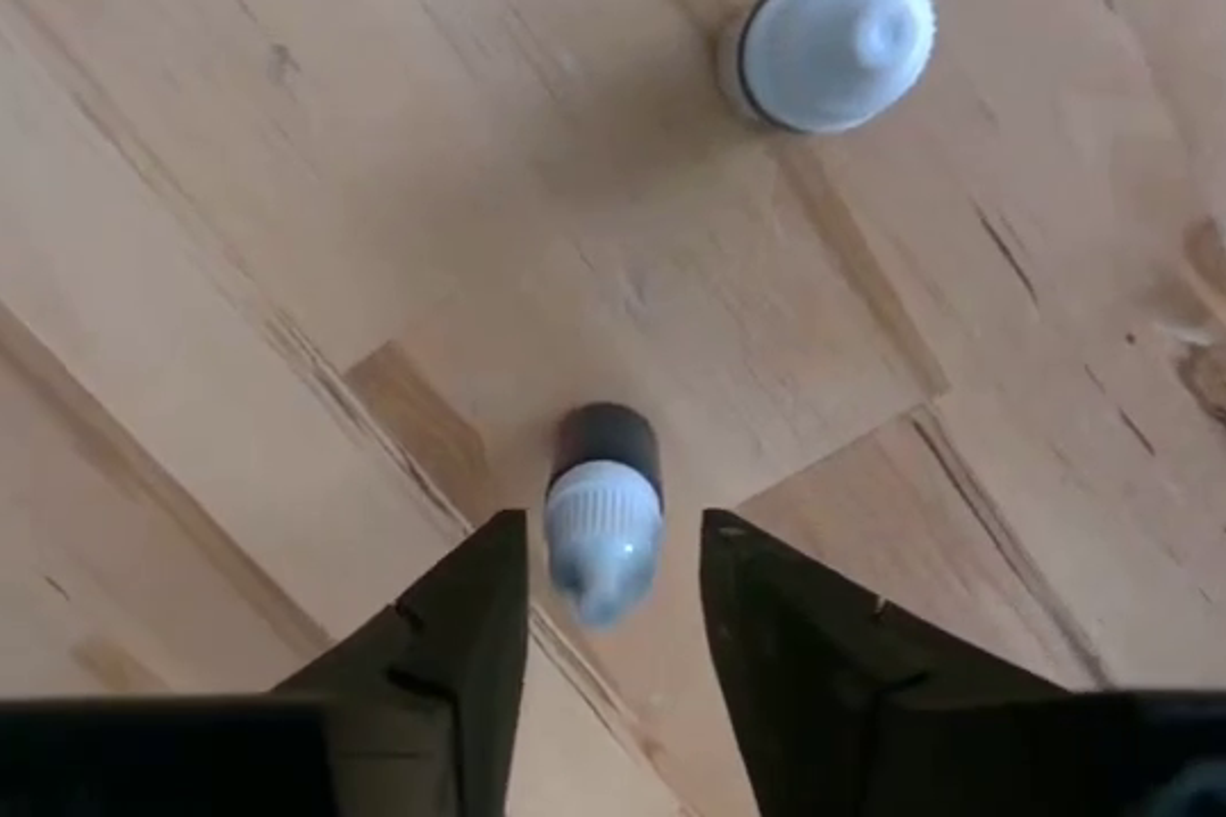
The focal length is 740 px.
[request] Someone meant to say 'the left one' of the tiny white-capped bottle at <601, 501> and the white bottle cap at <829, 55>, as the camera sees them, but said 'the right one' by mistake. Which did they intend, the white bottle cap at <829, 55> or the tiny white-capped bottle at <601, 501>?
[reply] The tiny white-capped bottle.
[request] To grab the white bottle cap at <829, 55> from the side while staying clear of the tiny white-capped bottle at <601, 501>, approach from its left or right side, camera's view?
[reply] Right.
